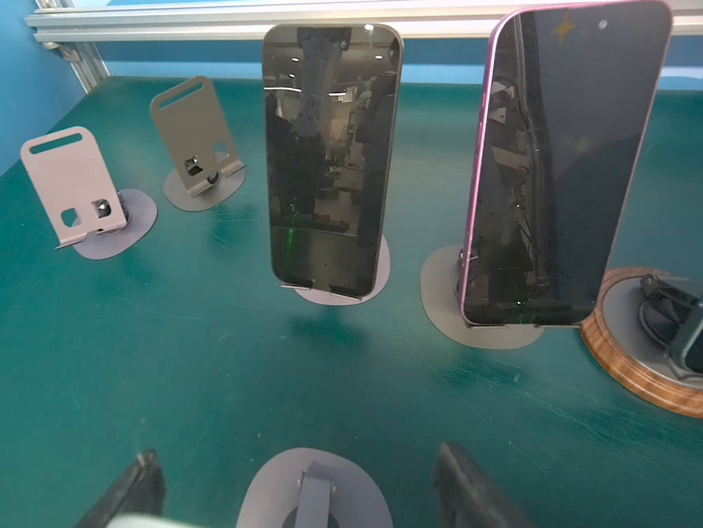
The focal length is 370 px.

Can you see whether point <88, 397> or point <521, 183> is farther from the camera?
point <88, 397>

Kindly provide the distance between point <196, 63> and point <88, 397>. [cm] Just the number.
43.6

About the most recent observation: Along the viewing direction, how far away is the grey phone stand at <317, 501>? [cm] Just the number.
18.6

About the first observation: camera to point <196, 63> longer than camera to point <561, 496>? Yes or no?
Yes.

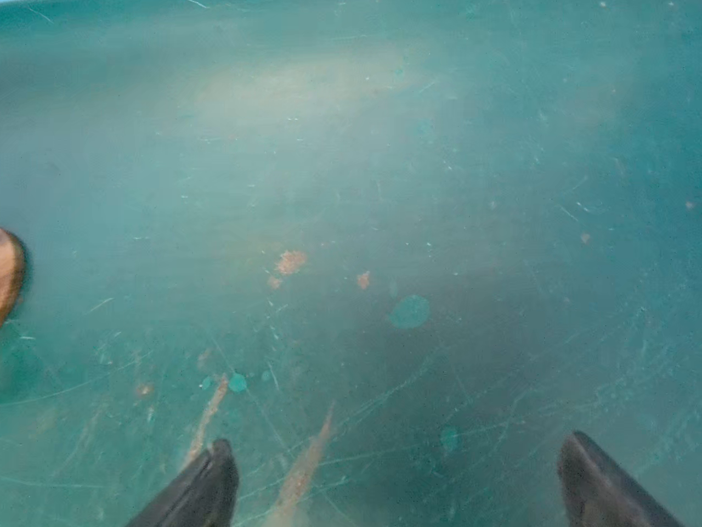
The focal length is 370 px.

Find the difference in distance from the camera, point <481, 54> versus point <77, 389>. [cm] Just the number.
5.1

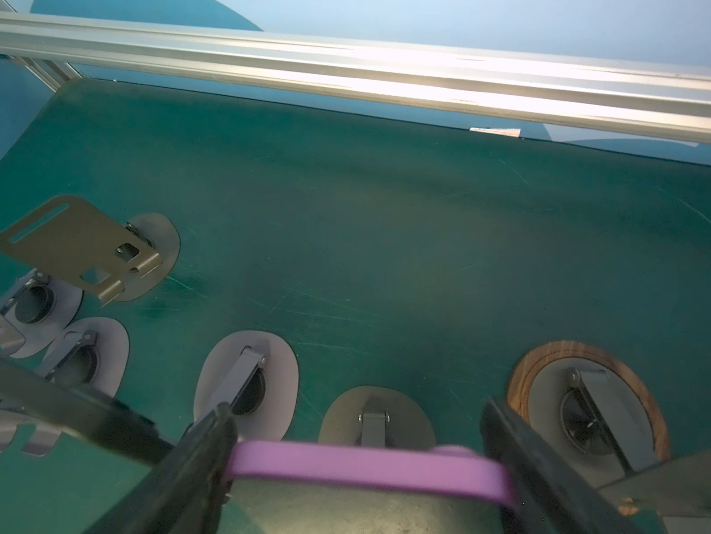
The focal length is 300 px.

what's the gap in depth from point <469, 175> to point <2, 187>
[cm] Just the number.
6.7

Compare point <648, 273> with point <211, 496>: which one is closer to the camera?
point <211, 496>

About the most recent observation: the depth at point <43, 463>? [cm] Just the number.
24.3

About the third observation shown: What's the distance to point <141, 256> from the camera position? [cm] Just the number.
25.1

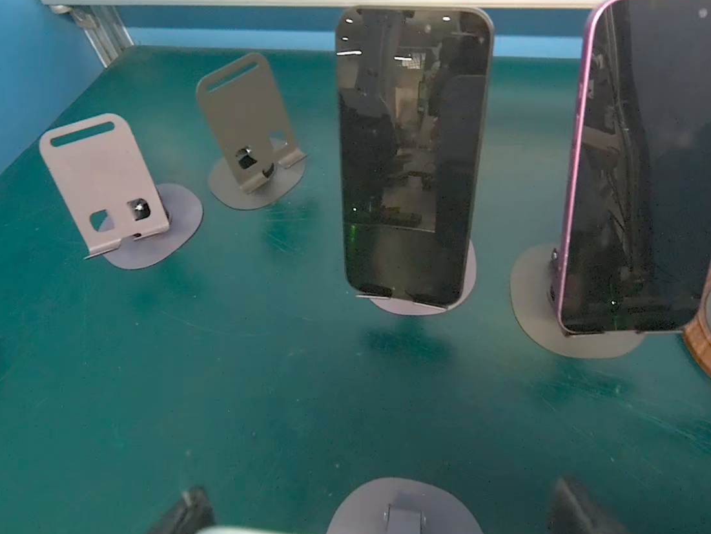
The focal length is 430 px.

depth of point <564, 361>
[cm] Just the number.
25.7

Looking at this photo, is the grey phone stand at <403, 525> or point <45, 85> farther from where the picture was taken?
point <45, 85>

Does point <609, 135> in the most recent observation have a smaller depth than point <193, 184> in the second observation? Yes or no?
Yes.

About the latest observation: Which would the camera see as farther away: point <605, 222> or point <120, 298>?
point <120, 298>

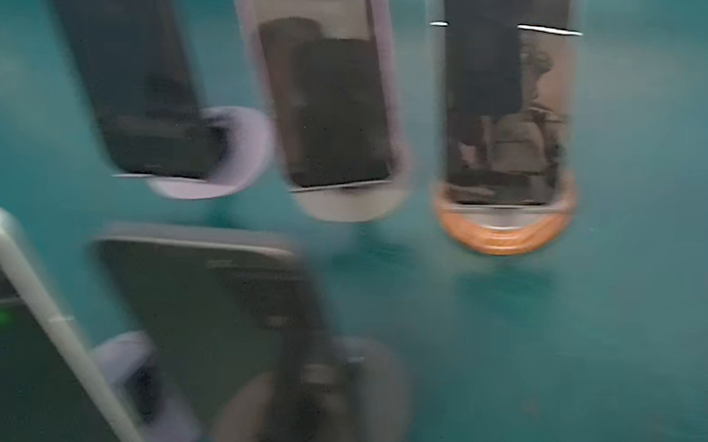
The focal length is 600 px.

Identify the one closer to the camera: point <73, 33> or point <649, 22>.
point <73, 33>

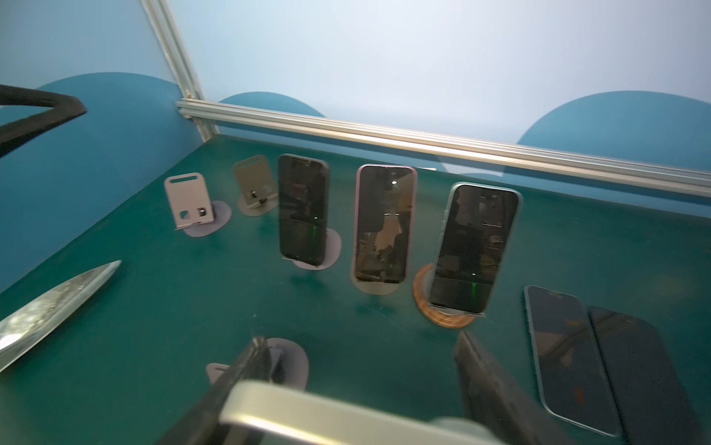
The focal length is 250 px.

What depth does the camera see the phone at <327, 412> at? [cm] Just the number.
5.3

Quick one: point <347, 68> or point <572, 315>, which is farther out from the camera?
point <347, 68>

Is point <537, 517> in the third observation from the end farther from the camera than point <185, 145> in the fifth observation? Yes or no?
No.

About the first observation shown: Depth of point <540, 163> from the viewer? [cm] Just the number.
19.1

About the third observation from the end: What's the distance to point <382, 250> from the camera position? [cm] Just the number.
24.6

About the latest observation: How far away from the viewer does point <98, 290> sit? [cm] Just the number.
36.9

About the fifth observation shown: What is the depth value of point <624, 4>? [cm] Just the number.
48.9

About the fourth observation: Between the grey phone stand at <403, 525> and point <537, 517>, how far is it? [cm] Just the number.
6.9

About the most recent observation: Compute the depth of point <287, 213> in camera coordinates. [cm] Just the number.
34.3

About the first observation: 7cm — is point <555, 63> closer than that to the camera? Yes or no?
No.

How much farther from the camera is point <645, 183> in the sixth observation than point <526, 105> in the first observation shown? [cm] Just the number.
25.5

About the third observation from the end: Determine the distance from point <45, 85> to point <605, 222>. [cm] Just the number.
57.9

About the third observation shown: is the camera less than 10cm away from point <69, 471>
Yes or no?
No.

